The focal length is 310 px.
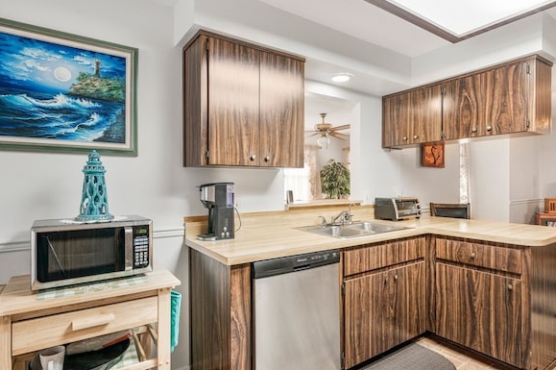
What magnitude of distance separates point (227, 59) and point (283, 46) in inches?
17.6

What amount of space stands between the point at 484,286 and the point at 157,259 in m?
2.24

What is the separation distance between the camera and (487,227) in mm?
2524

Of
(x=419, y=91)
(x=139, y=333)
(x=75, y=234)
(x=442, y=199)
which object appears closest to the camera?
(x=75, y=234)

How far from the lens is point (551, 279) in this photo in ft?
7.31

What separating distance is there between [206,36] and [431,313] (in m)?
2.60

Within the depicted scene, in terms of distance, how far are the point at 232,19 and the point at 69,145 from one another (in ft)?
3.98

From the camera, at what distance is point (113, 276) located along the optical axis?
1400 millimetres

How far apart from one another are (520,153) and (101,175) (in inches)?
255

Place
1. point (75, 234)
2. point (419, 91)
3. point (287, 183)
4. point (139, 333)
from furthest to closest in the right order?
point (287, 183), point (419, 91), point (139, 333), point (75, 234)

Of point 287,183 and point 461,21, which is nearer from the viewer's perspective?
point 461,21

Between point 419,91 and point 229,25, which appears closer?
point 229,25

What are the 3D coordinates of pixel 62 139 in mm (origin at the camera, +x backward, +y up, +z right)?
(-1714, 249, -1191)

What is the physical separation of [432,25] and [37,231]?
2.40 meters

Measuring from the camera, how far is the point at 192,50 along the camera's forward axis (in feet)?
6.52

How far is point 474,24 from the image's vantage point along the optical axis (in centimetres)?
204

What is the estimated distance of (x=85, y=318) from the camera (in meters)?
1.24

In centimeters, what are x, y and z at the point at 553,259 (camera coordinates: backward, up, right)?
(-225, -52, 194)

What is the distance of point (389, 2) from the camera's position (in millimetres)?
1722

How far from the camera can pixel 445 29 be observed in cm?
207

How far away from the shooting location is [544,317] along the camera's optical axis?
2127 millimetres

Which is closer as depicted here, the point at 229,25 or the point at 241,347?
the point at 241,347

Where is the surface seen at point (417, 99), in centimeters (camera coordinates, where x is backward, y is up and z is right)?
(-301, 81, 131)
